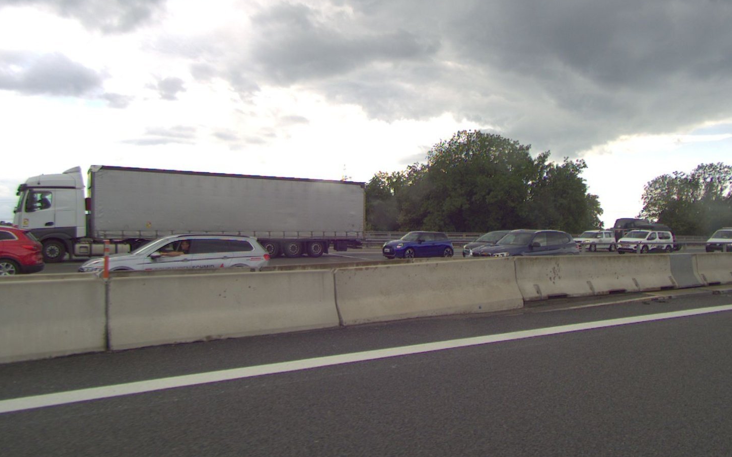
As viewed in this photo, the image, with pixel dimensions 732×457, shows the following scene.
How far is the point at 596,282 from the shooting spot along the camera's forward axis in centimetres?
1099

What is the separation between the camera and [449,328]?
7.21 m

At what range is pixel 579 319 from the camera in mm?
8092

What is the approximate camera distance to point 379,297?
7.89 meters

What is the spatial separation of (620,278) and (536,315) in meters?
4.29

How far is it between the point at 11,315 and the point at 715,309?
1091cm

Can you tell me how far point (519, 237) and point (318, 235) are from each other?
34.7ft

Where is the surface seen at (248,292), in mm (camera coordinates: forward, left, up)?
(6739, 1600, -838)

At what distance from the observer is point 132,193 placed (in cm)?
2139

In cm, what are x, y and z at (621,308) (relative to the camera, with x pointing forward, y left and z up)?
(903, -449, -134)

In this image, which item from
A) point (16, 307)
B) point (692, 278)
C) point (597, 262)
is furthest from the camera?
point (692, 278)

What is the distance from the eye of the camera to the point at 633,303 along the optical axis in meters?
9.77

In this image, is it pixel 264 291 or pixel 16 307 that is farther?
pixel 264 291

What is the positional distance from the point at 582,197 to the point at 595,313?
71.0 m

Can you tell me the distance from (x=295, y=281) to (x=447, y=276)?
9.65 feet

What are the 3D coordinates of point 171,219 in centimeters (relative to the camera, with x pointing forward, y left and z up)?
(2230, 885, 39)

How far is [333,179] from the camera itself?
26579 mm

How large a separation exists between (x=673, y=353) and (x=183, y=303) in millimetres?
5940

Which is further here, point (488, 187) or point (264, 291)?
point (488, 187)

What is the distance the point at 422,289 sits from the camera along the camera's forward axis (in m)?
8.45

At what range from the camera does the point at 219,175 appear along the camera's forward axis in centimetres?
2342

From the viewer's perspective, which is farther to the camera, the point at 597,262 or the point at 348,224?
the point at 348,224

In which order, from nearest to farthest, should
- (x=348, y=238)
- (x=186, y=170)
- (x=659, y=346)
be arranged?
(x=659, y=346), (x=186, y=170), (x=348, y=238)
